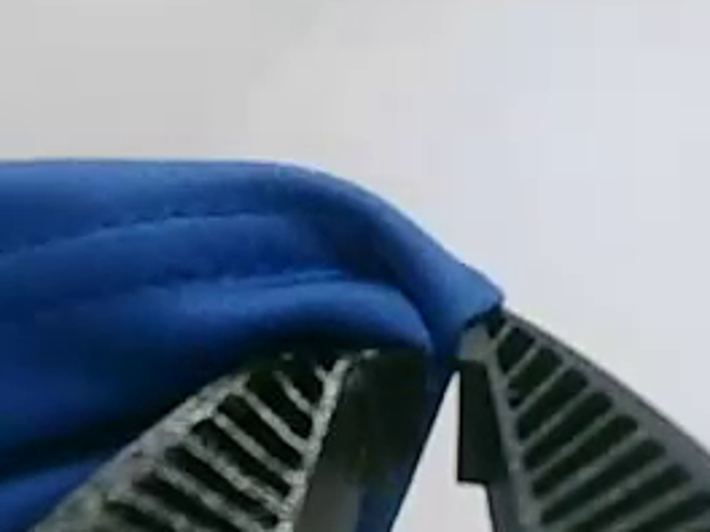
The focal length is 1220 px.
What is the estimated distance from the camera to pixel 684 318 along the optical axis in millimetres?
561

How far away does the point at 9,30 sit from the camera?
0.808 meters

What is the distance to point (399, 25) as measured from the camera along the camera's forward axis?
79.0 centimetres

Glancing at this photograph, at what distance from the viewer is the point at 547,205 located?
646 mm

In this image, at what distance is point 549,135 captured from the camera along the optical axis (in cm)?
66.0

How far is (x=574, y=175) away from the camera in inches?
25.10

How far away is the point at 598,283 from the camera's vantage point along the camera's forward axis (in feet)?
1.982

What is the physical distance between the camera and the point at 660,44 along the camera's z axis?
62.2 centimetres

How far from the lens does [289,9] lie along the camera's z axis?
861 millimetres
